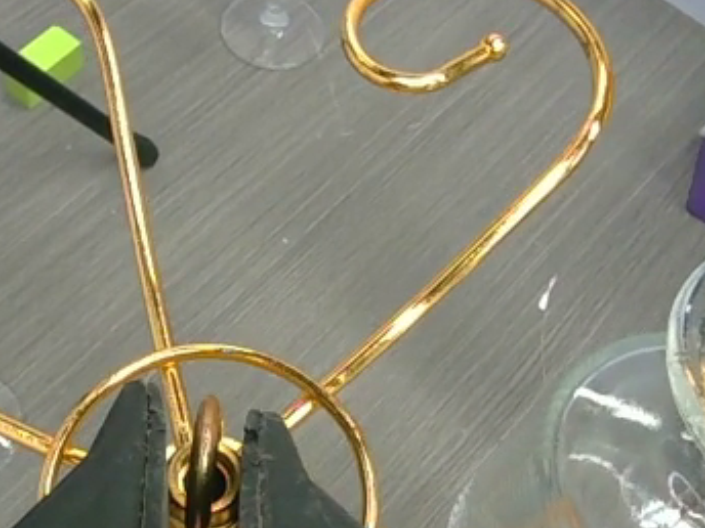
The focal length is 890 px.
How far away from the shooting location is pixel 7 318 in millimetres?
492

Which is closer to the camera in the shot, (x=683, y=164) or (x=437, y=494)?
(x=437, y=494)

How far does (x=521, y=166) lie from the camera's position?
2.025ft

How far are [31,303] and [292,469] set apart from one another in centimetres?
43.0

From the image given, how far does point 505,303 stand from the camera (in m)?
0.560

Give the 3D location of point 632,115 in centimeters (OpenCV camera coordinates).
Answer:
(19.3, -10.3, 65.9)

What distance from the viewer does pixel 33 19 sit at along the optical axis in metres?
0.609

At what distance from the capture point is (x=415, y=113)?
62.5 cm

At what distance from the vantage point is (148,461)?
4.25 inches

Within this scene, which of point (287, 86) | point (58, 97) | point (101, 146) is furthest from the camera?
point (287, 86)

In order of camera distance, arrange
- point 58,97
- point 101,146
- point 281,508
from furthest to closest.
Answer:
point 101,146, point 58,97, point 281,508

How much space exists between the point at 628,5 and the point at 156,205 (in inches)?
15.86

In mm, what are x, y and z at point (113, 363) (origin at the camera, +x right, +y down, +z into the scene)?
(-137, 57, 491)

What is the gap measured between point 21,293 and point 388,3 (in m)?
0.349

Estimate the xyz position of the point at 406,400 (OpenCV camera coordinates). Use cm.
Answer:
(3.0, 7.9, 51.4)

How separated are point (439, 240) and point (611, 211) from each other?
121mm

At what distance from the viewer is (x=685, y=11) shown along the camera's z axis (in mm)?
726

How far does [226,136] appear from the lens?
58.7 cm

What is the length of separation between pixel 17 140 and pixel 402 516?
33.5 centimetres

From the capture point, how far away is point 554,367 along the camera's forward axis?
1.784ft

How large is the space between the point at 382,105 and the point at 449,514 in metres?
0.284

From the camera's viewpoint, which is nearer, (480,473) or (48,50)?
(480,473)

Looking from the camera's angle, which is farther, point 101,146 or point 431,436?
point 101,146
